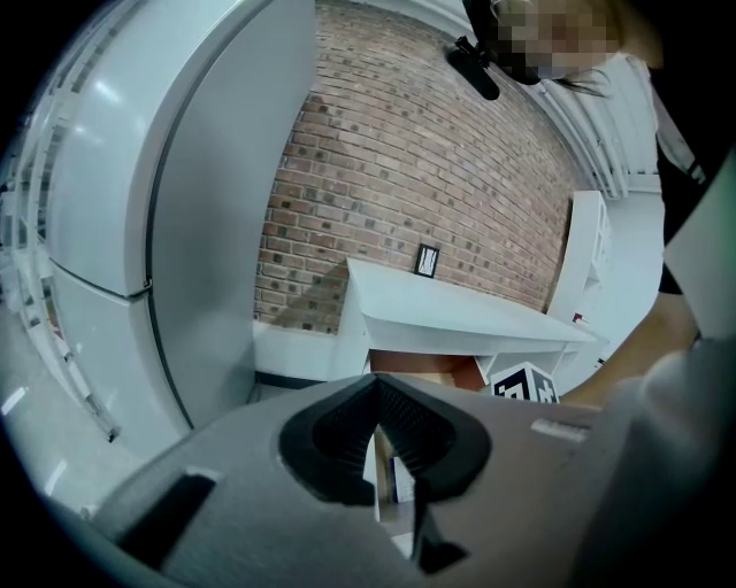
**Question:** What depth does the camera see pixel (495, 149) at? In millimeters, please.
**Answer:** That's 747 millimeters.

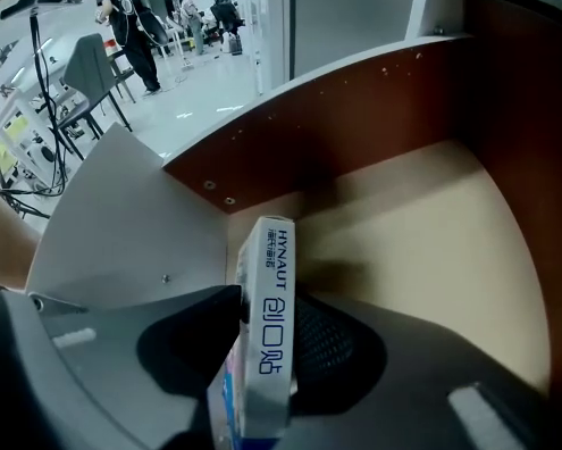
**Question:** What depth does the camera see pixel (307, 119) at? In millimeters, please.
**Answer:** That's 105 millimeters.

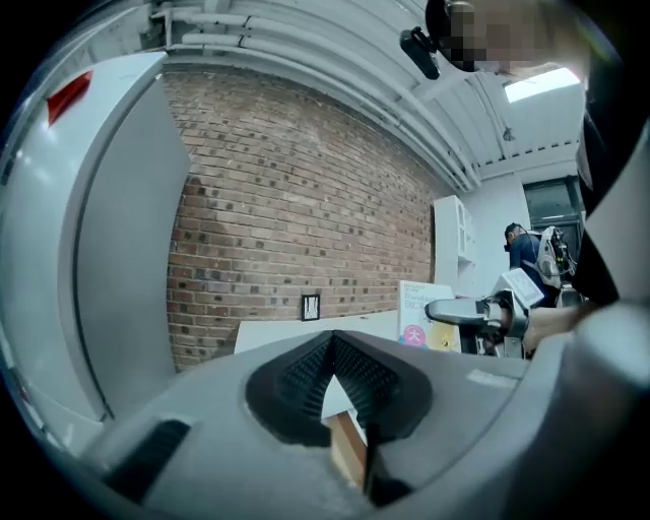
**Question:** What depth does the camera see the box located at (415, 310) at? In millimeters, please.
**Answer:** That's 195 millimeters.

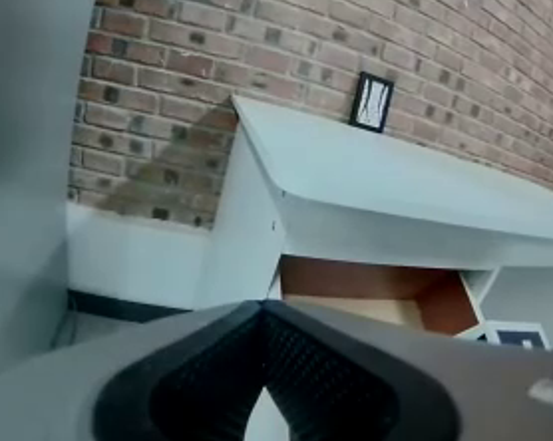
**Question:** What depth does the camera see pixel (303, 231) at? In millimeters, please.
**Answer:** That's 265 millimeters.

